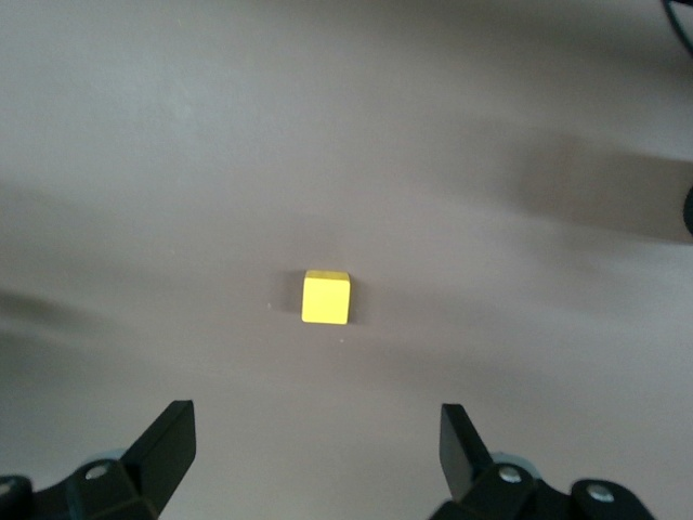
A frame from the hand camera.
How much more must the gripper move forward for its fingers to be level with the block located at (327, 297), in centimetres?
29.5 cm
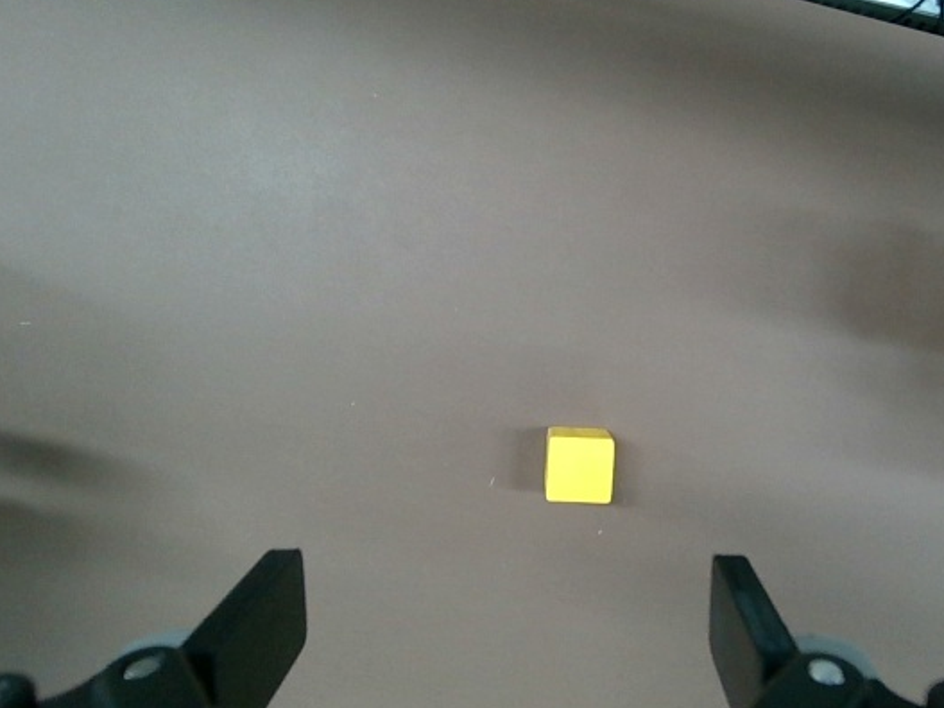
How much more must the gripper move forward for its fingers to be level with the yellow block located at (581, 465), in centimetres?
35.2 cm
